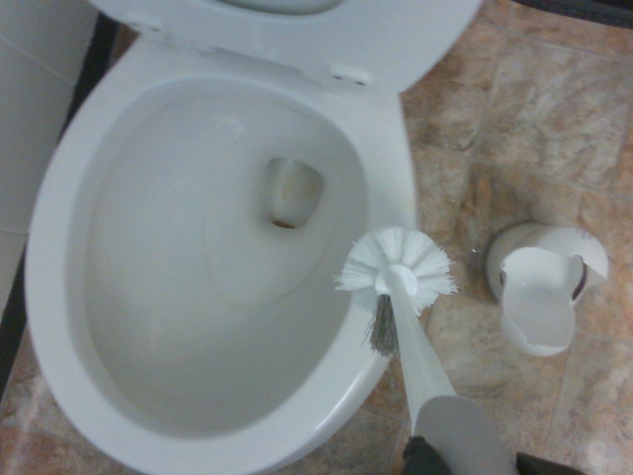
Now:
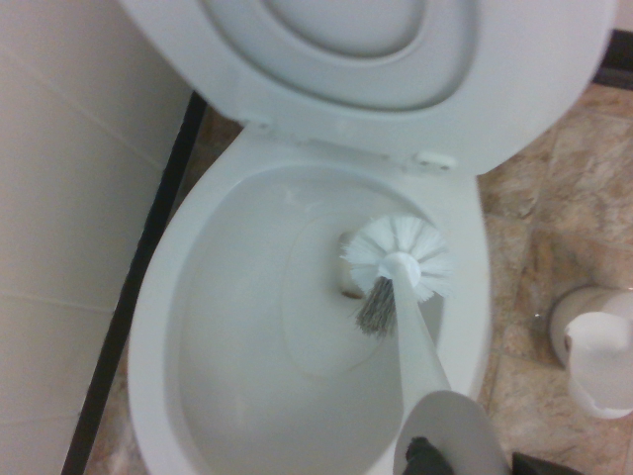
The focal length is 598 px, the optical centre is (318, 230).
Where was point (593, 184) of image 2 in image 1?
[534, 116]
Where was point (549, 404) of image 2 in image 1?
[483, 341]
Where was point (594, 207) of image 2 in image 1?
[535, 140]
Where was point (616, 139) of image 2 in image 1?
[561, 65]
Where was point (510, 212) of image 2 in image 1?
[450, 144]
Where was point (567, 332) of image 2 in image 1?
[502, 268]
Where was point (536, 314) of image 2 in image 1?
[473, 249]
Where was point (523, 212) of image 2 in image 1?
[463, 144]
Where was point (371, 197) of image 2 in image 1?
[294, 122]
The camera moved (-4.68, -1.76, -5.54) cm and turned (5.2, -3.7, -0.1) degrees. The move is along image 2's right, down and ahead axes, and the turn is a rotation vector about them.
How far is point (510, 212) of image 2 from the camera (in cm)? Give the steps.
Same point in image 1: (450, 144)
Lens distortion: small
With the camera's turn undone = (450, 144) rotated by (-5.2, 3.7, 0.1) degrees = (490, 198)
Shift in x = 490 - 510 = -20 px
Pixels from centre = 490 - 318 = 172 px
Depth = (focal length × move right - pixels from centre × move ahead) / shift = (598 × (-4.68) - 172 × (-5.54)) / (-20) = (-2798.64 - (-952.88)) / (-20) = -1845.76 / (-20) = 92.3 cm
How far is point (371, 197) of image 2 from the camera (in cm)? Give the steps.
Same point in image 1: (294, 122)
Lens distortion: small
With the camera's turn undone = (294, 122) rotated by (-5.2, 3.7, 0.1) degrees = (333, 177)
Shift in x = 333 - 371 = -38 px
Pixels from centre = 333 - 318 = 15 px
Depth = (focal length × move right - pixels from centre × move ahead) / shift = (598 × (-4.68) - 15 × (-5.54)) / (-38) = (-2798.64 - (-83.1)) / (-38) = -2715.54 / (-38) = 71.5 cm
